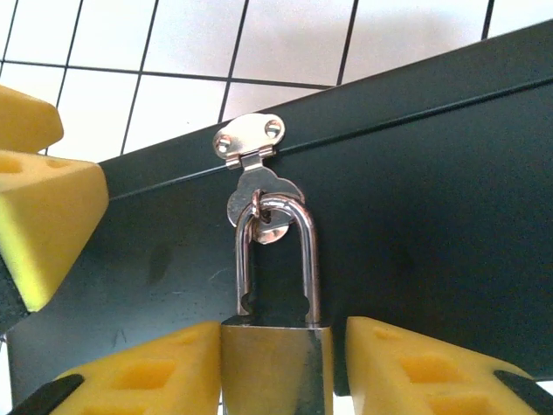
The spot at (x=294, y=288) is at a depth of 3.7 inches.
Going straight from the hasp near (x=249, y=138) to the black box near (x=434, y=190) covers 2.1 inches.
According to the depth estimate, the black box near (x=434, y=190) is 3.5 inches from the camera.
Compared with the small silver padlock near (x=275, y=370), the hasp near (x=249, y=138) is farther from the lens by 0.9 inches.
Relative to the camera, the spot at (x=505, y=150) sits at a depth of 3.3 inches.
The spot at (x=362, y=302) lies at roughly 3.6 inches from the camera.
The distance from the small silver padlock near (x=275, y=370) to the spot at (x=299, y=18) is 11.7 inches.
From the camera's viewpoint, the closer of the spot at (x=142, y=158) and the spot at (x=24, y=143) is the spot at (x=142, y=158).
